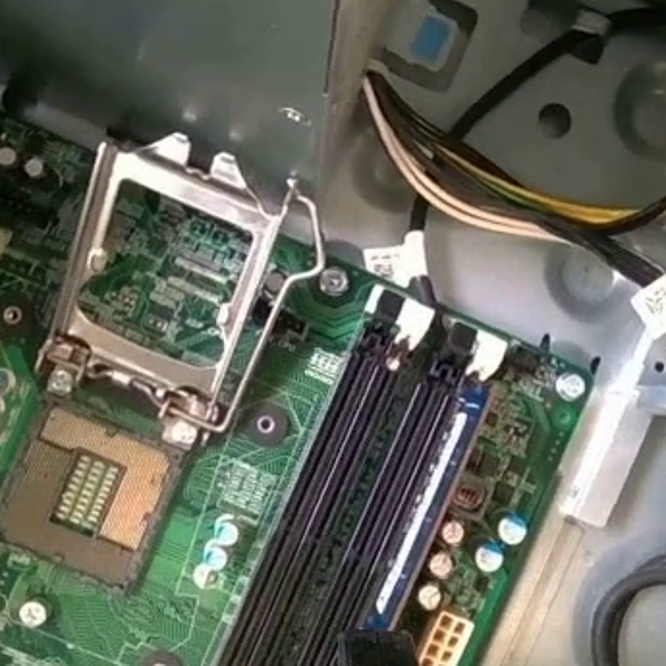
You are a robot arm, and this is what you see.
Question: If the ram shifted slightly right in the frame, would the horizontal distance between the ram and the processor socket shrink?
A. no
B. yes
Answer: A

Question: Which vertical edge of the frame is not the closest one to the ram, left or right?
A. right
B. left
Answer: B

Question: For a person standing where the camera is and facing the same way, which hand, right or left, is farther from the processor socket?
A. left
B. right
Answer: B

